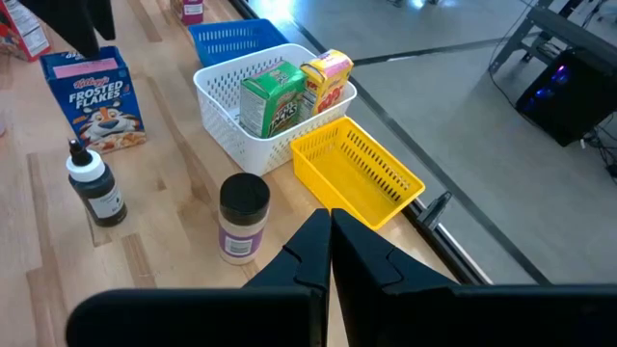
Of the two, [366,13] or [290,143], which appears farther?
[366,13]

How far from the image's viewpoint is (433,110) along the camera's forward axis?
205.3cm

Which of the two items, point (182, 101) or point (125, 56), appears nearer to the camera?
point (182, 101)

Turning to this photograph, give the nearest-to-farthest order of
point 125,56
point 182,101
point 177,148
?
point 177,148
point 182,101
point 125,56

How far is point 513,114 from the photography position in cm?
222.4

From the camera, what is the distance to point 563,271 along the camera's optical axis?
1463 millimetres

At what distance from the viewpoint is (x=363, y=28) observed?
2573mm

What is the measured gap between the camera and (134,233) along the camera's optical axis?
0.345 meters

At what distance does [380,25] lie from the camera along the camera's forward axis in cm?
265.8

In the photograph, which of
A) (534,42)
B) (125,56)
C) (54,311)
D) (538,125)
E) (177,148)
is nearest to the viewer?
(54,311)

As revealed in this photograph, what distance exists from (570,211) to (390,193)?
6.178 feet

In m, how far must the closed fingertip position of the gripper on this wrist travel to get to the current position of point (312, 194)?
0.319

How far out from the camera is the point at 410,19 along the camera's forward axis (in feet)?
9.393

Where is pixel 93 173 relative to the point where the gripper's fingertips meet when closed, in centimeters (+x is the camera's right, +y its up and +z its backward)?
(-20.2, 1.9, -17.2)

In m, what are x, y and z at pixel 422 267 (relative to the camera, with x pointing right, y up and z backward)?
(0.025, -0.020, -0.066)

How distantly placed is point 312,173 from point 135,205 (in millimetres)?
213

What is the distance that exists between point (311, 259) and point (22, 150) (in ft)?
1.525

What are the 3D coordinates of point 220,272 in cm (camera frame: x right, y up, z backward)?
(-9.2, -10.6, -33.9)

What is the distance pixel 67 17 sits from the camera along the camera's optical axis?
264 mm

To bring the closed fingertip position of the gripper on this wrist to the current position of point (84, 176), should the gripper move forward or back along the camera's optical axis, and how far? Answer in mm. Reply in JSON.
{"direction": "forward", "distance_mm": 168}

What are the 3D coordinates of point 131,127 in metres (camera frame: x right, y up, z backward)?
(-0.220, 0.059, -0.394)

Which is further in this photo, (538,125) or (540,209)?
(538,125)

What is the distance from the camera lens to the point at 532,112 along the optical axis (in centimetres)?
217.7

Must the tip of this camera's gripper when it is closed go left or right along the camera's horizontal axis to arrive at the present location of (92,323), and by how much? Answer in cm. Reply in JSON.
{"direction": "left", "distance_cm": 3.5}

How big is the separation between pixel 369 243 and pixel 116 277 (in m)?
0.325

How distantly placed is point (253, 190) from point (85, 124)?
0.228 m

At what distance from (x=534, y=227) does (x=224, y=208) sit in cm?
184.0
